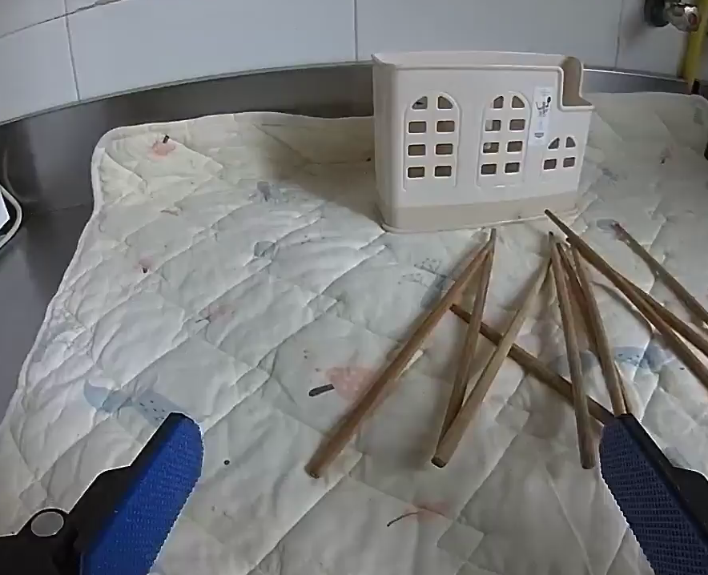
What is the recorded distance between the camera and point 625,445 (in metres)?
0.092

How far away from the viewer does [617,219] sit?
0.421 meters

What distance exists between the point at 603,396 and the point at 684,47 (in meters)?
0.552

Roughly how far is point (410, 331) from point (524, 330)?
75 mm

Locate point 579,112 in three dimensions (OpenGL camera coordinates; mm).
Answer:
(193, 153, -378)

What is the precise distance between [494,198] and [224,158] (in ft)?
0.947

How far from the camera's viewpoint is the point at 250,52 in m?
0.488

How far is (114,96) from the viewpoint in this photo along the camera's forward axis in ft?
1.594

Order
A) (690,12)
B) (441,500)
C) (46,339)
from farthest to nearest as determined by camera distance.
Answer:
(690,12) → (46,339) → (441,500)

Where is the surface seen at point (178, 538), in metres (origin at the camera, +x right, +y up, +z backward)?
(-0.084, -0.116, -0.199)

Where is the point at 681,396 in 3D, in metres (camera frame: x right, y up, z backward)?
(0.196, -0.068, -0.245)

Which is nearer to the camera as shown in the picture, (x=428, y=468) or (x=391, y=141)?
(x=428, y=468)

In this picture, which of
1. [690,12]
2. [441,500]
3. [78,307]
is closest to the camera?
[441,500]

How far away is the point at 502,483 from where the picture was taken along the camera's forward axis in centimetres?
21.8

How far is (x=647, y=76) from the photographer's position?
1.682 feet

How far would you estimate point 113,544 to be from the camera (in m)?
0.069

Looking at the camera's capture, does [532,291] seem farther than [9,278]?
No

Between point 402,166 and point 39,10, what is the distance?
0.461 metres

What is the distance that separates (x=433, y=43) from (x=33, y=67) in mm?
475

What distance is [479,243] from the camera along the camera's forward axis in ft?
1.300

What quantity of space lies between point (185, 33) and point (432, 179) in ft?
1.052

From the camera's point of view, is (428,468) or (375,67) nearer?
(428,468)

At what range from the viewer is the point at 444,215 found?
1.349 feet
